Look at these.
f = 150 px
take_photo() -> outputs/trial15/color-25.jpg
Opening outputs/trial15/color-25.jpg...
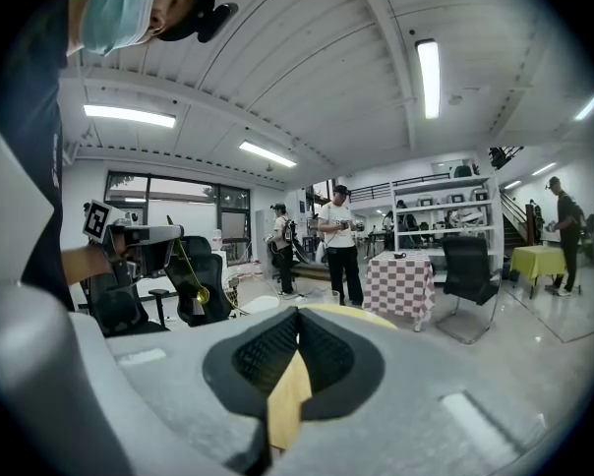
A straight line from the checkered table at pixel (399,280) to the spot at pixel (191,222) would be 4.3 meters long.
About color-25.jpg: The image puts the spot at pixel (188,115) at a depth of 1.5 meters.
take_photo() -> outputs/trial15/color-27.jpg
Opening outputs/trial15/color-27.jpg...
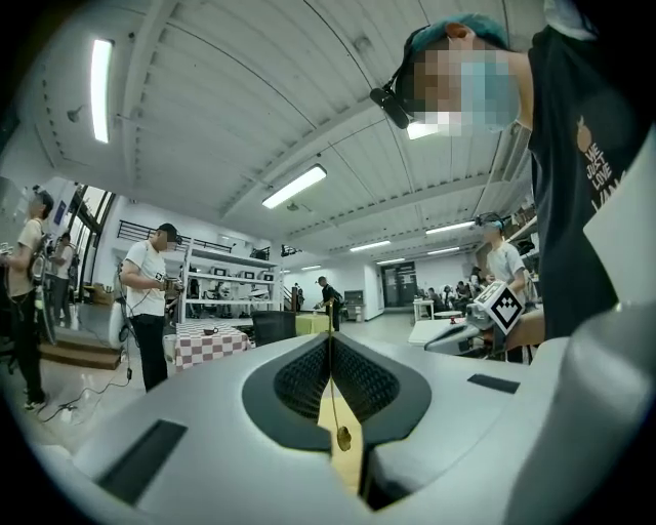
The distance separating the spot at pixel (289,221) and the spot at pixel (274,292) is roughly 1.8 meters.
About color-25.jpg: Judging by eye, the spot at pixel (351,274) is 2.1 meters from the camera.
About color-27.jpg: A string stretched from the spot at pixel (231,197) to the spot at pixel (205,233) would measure 5.8 meters.
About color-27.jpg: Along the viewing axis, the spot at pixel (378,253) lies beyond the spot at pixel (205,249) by 3.9 meters.
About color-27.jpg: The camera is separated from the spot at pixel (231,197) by 2.6 meters.
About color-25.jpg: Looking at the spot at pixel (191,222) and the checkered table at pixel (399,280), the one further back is the spot at pixel (191,222).
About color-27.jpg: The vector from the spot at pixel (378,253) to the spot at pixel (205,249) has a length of 5.7 meters.
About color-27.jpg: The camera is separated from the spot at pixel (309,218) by 3.7 meters.
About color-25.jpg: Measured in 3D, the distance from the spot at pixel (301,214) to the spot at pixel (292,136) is 3.3 meters.
